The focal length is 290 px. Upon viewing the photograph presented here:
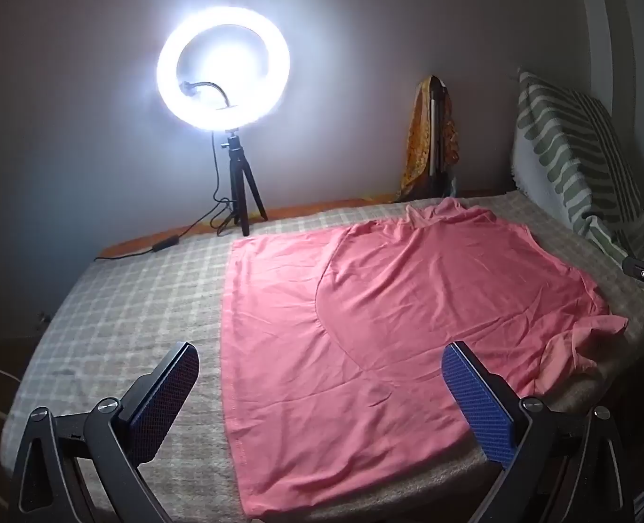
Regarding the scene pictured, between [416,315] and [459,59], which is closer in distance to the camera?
[416,315]

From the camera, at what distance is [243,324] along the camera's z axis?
0.369 m

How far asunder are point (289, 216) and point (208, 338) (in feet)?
1.250

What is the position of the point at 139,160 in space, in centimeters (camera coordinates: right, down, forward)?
(-42.0, -23.2, 53.4)

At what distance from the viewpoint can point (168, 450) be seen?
0.217 meters

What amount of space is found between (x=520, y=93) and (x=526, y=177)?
0.263m

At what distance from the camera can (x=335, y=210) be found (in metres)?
0.660

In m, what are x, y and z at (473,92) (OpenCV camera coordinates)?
(0.414, -0.459, 0.606)

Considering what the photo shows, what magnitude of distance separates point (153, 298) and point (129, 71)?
0.493 metres

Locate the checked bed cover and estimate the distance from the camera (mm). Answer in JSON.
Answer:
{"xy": [129, 305], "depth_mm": 420}

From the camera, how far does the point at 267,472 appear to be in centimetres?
20.5

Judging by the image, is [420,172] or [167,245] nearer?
[167,245]

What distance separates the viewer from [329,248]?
20.26 inches

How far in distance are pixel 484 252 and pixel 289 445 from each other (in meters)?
0.454

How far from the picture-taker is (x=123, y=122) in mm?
475

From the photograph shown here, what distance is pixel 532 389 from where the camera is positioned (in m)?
0.230

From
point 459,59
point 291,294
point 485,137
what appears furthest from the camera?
point 485,137

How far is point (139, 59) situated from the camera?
40.8 cm

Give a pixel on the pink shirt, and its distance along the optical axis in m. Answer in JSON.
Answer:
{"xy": [373, 323], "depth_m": 0.356}
